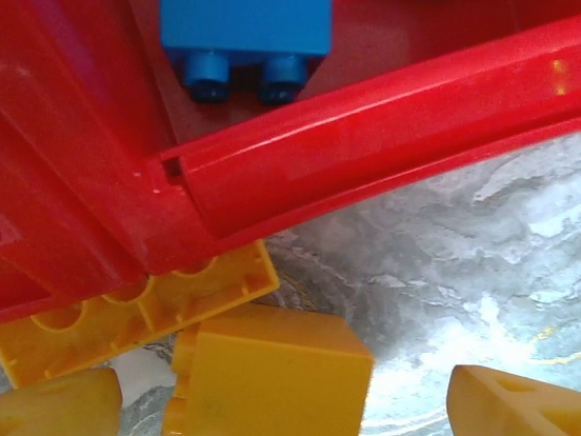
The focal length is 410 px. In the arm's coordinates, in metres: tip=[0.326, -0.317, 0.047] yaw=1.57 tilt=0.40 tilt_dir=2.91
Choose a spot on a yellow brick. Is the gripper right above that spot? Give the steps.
Yellow brick: pixel (272, 403)
Going straight down, the gripper lands at: (282, 391)
Gap right in the image ≈ -0.003 m
Gap up in the image ≈ 0.000 m
Image right, in the arm's axes = (cos(yaw), sin(yaw)) = (cos(1.57), sin(1.57)) = (0.001, 1.000)
Image up, in the arm's axes = (-sin(yaw), cos(yaw)) = (-1.000, 0.001)
Move = gap right × image right + gap up × image up = -0.003 × (0.001, 1.000) + 0.000 × (-1.000, 0.001) = (0.000, -0.003) m
Target = tip + move = (0.326, -0.317) + (0.000, -0.003) = (0.326, -0.320) m
Length of the move = √(0.000² + (-0.003)²) = 0.003 m
Lined up (within 0.02 m)? 0.003 < 0.02, so yes
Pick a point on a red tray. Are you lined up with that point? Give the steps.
Red tray: pixel (377, 140)
Going straight down, the gripper lands at: (282, 391)
Gap right in the image ≈ 0.015 m
Gap up in the image ≈ 0.053 m
Image right, in the arm's axes = (cos(yaw), sin(yaw)) = (cos(1.57), sin(1.57)) = (0.001, 1.000)
Image up, in the arm's axes = (-sin(yaw), cos(yaw)) = (-1.000, 0.001)
Move = gap right × image right + gap up × image up = 0.015 × (0.001, 1.000) + 0.053 × (-1.000, 0.001) = (-0.053, 0.015) m
Target = tip + move = (0.326, -0.317) + (-0.053, 0.015) = (0.273, -0.302) m
Length of the move = √((-0.053)² + 0.015²) = 0.055 m
Lined up (within 0.02 m)? 0.055 ≥ 0.02, so no
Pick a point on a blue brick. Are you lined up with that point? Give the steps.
Blue brick: pixel (245, 24)
Going straight down, the gripper lands at: (282, 391)
Gap right in the image ≈ -0.008 m
Gap up in the image ≈ 0.075 m
Image right, in the arm's axes = (cos(yaw), sin(yaw)) = (cos(1.57), sin(1.57)) = (0.001, 1.000)
Image up, in the arm's axes = (-sin(yaw), cos(yaw)) = (-1.000, 0.001)
Move = gap right × image right + gap up × image up = -0.008 × (0.001, 1.000) + 0.075 × (-1.000, 0.001) = (-0.075, -0.008) m
Target = tip + move = (0.326, -0.317) + (-0.075, -0.008) = (0.251, -0.325) m
Length of the move = √((-0.075)² + (-0.008)²) = 0.075 m
Lined up (within 0.02 m)? 0.075 ≥ 0.02, so no
